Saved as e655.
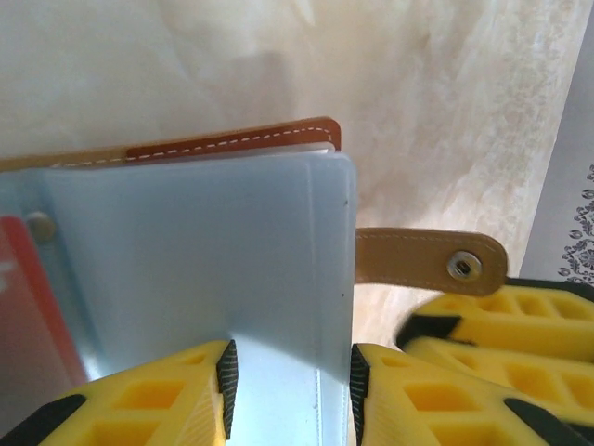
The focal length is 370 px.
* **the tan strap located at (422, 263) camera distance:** 114 mm
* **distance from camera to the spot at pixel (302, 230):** 80 mm
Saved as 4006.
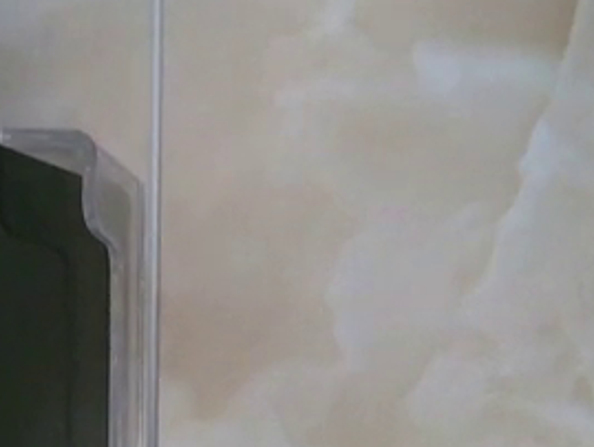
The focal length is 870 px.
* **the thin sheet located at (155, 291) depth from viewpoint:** 154 mm
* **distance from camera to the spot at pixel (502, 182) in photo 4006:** 164 mm
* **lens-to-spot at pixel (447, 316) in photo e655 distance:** 112 mm
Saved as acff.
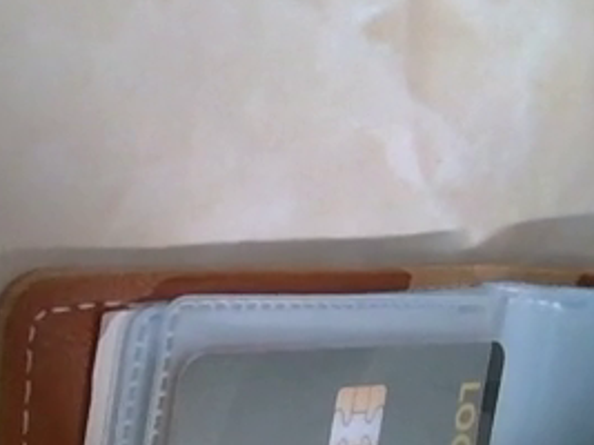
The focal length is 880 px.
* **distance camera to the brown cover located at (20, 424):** 79 mm
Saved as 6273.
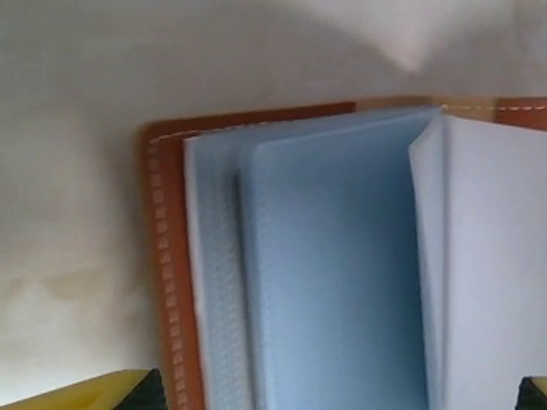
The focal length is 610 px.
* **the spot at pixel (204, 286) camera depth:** 125 mm
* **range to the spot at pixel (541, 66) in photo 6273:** 185 mm
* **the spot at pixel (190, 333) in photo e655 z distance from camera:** 90 mm
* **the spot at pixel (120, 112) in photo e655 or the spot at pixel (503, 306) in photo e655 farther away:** The spot at pixel (503, 306) in photo e655
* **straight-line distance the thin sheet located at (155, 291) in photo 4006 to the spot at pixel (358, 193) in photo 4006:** 40 mm
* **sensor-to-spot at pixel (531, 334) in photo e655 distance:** 109 mm
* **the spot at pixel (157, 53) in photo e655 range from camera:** 90 mm
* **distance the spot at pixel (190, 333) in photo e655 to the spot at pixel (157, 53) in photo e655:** 70 mm
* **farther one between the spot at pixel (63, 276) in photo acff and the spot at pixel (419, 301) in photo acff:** The spot at pixel (419, 301) in photo acff
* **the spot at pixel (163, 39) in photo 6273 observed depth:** 128 mm
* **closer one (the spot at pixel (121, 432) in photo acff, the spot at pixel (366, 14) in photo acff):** The spot at pixel (121, 432) in photo acff
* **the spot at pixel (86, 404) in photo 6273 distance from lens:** 83 mm
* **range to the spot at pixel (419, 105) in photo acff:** 118 mm
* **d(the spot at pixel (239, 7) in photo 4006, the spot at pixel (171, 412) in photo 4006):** 74 mm
